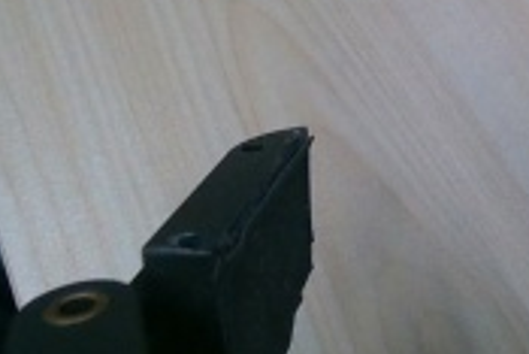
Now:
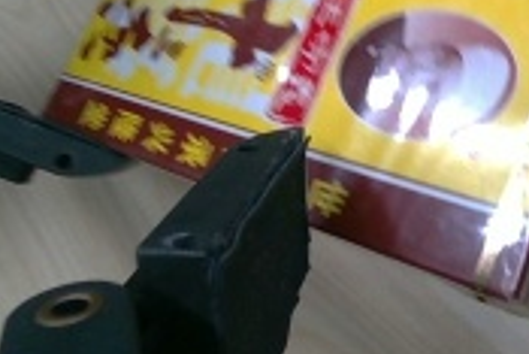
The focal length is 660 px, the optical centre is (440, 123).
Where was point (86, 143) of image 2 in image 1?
moved
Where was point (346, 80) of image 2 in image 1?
moved
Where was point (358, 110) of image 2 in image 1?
moved
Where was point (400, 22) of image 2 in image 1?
moved
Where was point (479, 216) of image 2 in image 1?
moved
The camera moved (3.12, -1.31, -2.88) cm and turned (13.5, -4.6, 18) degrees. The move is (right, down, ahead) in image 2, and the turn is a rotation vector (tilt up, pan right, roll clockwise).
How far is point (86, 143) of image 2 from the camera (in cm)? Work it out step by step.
Same point in image 1: it moved, so can't triangulate
Estimated depth: about 13.7 cm
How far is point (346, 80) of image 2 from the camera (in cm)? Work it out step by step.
Same point in image 1: it moved, so can't triangulate
Estimated depth: about 11.5 cm
